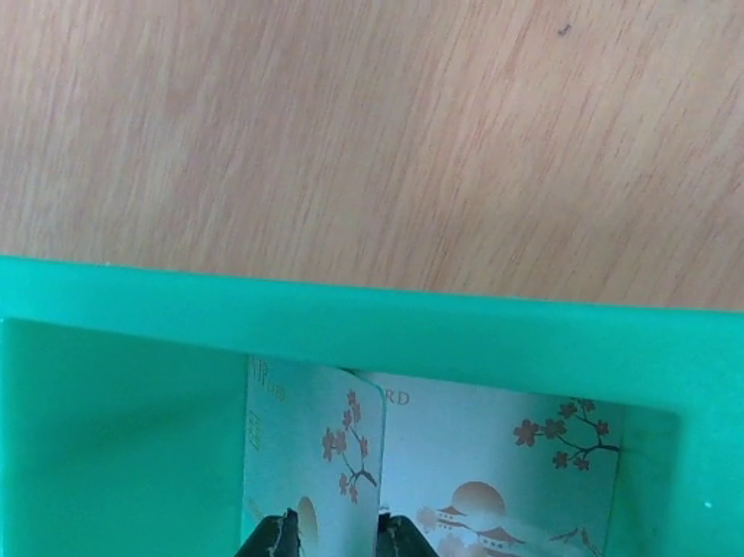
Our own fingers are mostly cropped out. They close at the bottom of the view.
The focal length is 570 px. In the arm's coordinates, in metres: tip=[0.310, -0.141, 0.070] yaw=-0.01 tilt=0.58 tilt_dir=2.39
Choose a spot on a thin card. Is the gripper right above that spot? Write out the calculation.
Thin card: pixel (502, 475)
Where the gripper would land: (428, 466)
Error right in the picture ≈ 0.018 m
Error up in the picture ≈ -0.001 m
Picture right, in the arm's axes = (cos(yaw), sin(yaw)) = (cos(-0.01), sin(-0.01)) = (1.000, -0.010)
Picture up, in the arm's axes = (-sin(yaw), cos(yaw)) = (0.010, 1.000)
Move = error right * picture right + error up * picture up = 0.018 * (1.000, -0.010) + (-0.001) * (0.010, 1.000) = (0.018, -0.001) m
Target = tip + move = (0.310, -0.141) + (0.018, -0.001) = (0.328, -0.142) m
Distance to move = sqrt(0.018^2 + (-0.001)^2) = 0.018 m
Lined up (within 0.02 m)? 0.018 < 0.02, so yes
